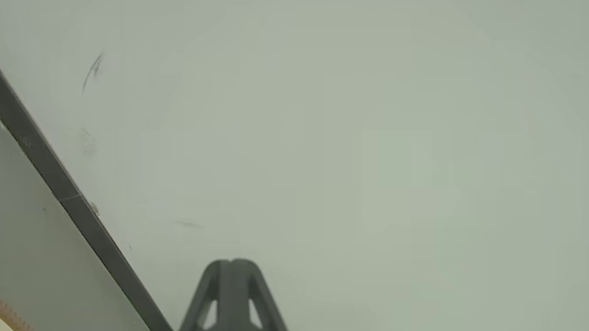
How far apart, point to point, are point [473, 35] and point [370, 290], in m? It comes to 0.405 m.
Tell me the distance from the viewpoint to point [505, 162]. Measure in m. The camera is 0.579 m from point [505, 162].
What's the range from the camera to point [492, 11], in m? It's roughly 0.491 m from the lens.
Find the distance between point [298, 198] and the camera. Measure in m. That's 0.628 m.
what depth is point [473, 35] at
Measure in m. Around 0.505 m.
